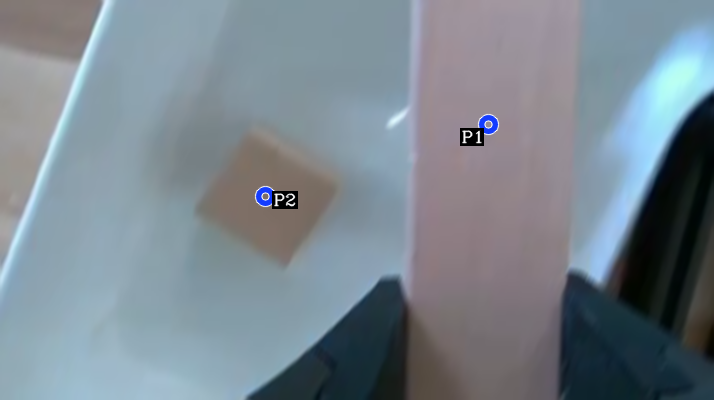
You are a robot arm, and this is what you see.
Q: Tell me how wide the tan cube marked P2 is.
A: 3cm.
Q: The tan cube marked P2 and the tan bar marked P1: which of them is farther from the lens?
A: The tan cube.
